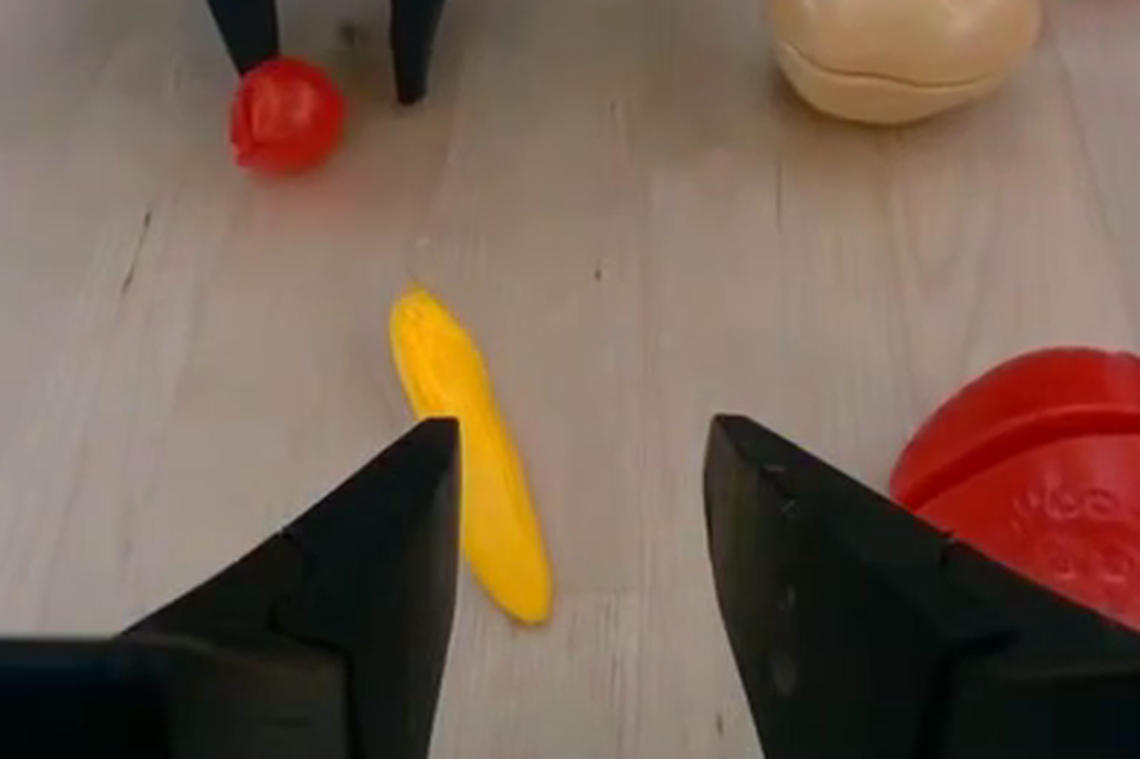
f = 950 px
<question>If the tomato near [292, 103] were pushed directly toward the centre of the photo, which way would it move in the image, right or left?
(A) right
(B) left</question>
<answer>A</answer>
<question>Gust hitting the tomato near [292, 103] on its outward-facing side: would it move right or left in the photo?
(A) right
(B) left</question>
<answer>A</answer>
